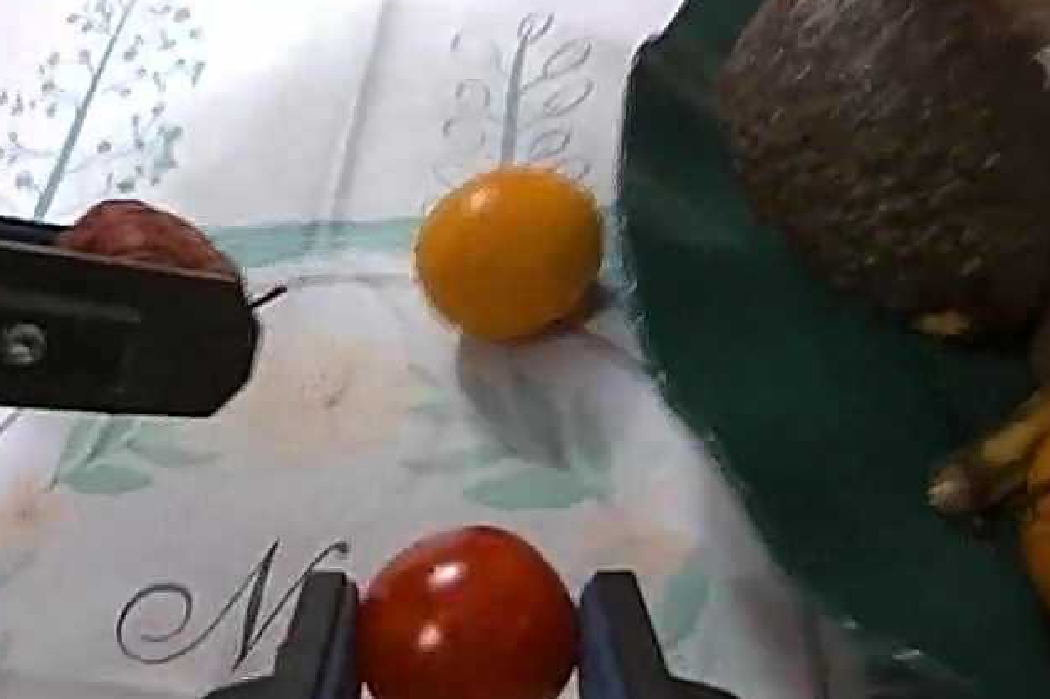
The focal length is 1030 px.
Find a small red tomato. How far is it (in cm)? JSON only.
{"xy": [468, 636], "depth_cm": 11.1}
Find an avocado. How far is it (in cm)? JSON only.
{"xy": [901, 155], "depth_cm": 14.5}
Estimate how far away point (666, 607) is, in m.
0.162
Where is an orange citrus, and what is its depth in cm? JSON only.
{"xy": [510, 255], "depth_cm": 18.3}
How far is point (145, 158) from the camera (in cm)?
26.2
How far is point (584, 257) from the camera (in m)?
0.187
